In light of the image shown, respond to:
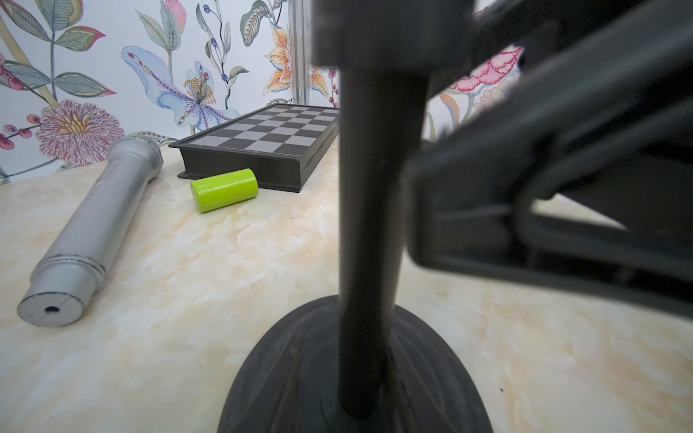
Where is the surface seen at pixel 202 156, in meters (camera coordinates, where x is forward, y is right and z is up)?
(0.280, -0.163, 0.059)

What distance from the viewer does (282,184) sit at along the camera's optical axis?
28.6cm

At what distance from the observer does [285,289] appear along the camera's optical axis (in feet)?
0.55

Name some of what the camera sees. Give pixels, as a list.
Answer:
- pole (371, 224)

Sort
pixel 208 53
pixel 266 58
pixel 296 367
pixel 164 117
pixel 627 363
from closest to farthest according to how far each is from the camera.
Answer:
pixel 296 367 → pixel 627 363 → pixel 164 117 → pixel 208 53 → pixel 266 58

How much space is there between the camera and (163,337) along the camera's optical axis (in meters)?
0.14

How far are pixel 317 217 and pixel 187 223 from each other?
12.0cm

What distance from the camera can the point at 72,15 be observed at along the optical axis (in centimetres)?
30.5

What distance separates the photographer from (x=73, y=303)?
134 millimetres

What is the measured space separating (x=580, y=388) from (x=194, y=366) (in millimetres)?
198

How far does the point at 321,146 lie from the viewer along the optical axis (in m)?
0.36

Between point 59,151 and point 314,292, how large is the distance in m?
0.42

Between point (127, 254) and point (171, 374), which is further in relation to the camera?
point (127, 254)

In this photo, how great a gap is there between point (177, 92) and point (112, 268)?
14.74 inches

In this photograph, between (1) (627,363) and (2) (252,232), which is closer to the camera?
(1) (627,363)

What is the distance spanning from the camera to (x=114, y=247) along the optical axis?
0.17 metres

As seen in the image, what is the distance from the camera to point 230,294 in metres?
0.16

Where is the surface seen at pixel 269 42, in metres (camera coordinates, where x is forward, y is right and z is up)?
(0.575, -0.175, 0.375)
